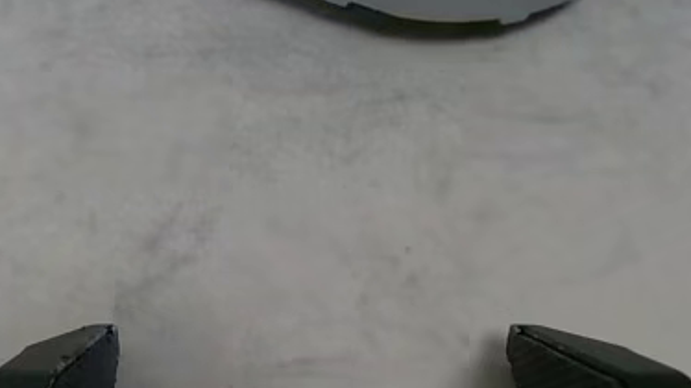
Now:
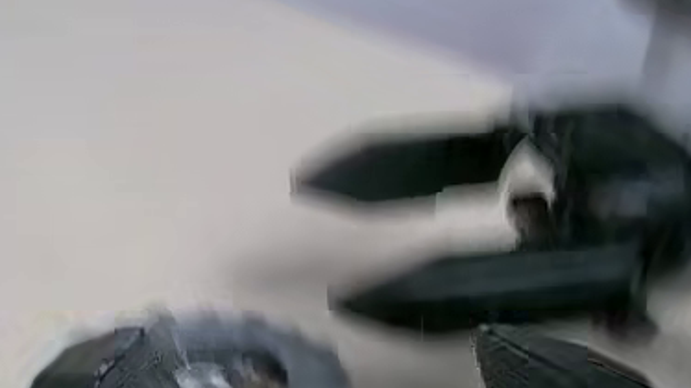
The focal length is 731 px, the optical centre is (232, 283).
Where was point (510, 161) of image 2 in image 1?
out of view
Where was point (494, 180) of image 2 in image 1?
out of view
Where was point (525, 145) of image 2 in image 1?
out of view
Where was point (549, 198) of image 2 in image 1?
out of view
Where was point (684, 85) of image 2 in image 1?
out of view
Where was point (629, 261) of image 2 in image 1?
out of view
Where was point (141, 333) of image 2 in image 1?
on the gripper
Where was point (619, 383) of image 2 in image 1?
on the gripper
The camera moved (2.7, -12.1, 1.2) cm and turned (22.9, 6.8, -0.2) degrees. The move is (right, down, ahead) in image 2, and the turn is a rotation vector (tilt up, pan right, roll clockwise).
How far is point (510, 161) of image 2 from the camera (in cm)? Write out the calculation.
Same point in image 1: out of view, so can't triangulate
Depth by eye ≈ 25.5 cm
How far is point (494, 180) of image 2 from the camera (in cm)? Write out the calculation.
Same point in image 1: out of view, so can't triangulate
Depth by eye ≈ 26.0 cm
